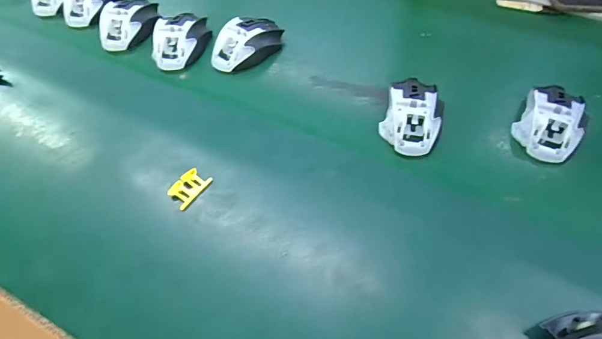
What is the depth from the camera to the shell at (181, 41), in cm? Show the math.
Opposite edges: (152, 36), (212, 36)
Actual size parallel to the image plane ≈ 8.5 cm
Apparent size = 212 - 152 = 60 px
Focal length ≈ 380 px
Distance = focal length · actual size / apparent size = 380 · 8.5 / 60 = 53.8 cm
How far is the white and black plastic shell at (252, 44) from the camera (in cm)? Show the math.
Opposite edges: (213, 46), (283, 45)
Actual size parallel to the image plane ≈ 9.7 cm
Apparent size = √((283 - 213)² + (46 - 45)²) = 70 px
Distance = focal length · actual size / apparent size = 380 · 9.7 / 70 = 52.7 cm
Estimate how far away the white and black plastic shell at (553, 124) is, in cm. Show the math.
Opposite edges: (563, 88), (527, 154)
Actual size parallel to the image plane ≈ 8.4 cm
Apparent size = √((563 - 527)² + (154 - 88)²) = 75 px
Distance = focal length · actual size / apparent size = 380 · 8.4 / 75 = 42.6 cm
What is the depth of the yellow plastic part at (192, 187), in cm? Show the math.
Opposite edges: (211, 177), (179, 210)
Actual size parallel to the image plane ≈ 4.9 cm
Apparent size = √((211 - 179)² + (210 - 177)²) = 46 px
Distance = focal length · actual size / apparent size = 380 · 4.9 / 46 = 40.5 cm
